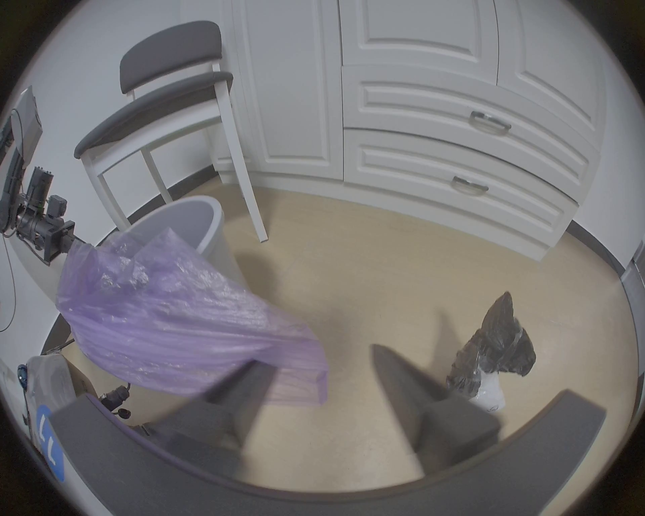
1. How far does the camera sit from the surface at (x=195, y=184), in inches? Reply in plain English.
Relative to the camera, the surface at (x=195, y=184) sits at a depth of 37.0 in.
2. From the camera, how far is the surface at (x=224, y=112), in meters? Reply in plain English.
From the lens, the surface at (x=224, y=112) is about 0.259 m away.
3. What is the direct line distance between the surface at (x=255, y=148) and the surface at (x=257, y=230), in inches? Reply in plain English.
As the crow flies, the surface at (x=255, y=148) to the surface at (x=257, y=230) is 17.2 in.
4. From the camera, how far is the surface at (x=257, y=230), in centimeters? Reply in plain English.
From the lens, the surface at (x=257, y=230) is about 48.1 cm away.
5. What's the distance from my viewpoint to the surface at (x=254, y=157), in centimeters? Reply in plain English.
From the viewpoint of this photo, the surface at (x=254, y=157) is 68.3 cm away.
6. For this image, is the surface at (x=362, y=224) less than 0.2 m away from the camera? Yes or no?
no
